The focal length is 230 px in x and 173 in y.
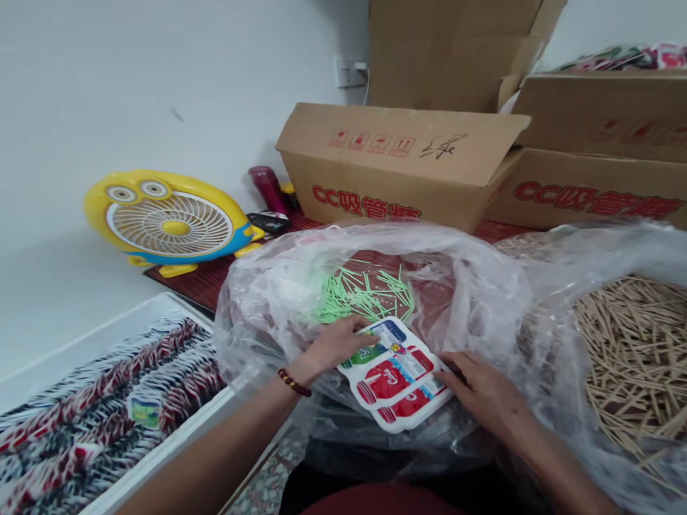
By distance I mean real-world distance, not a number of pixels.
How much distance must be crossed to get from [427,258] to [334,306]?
228 millimetres

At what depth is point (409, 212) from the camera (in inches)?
17.33

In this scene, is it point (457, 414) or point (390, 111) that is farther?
point (390, 111)

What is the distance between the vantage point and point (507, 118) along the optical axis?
30.0 centimetres

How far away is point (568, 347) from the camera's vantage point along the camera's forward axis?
0.848 feet

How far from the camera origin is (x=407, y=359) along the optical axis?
1.104ft

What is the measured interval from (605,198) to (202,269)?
0.970 metres

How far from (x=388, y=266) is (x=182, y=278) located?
50.0 centimetres

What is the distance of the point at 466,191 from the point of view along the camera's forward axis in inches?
13.29

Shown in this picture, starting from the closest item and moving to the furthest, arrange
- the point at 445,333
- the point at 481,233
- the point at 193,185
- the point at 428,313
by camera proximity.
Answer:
the point at 445,333, the point at 428,313, the point at 193,185, the point at 481,233

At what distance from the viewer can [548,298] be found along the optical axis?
30.8 cm

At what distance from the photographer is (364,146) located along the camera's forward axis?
42.4 centimetres

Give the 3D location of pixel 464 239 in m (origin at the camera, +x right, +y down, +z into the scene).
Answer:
(0.195, -0.039, 0.341)

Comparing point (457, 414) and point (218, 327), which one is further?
point (218, 327)

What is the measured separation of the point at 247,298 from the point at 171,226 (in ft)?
0.823

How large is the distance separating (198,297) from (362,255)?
0.383m

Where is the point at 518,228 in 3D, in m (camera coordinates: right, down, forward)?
(0.529, -0.116, 0.619)

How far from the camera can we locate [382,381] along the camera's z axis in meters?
0.319

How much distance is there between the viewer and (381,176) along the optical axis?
0.417 metres

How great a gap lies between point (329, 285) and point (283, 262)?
0.127 meters

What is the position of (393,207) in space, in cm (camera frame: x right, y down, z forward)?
(10.4, -13.7, 45.7)

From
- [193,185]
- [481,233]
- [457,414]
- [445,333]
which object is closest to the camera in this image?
[457,414]

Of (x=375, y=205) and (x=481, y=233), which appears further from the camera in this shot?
(x=481, y=233)
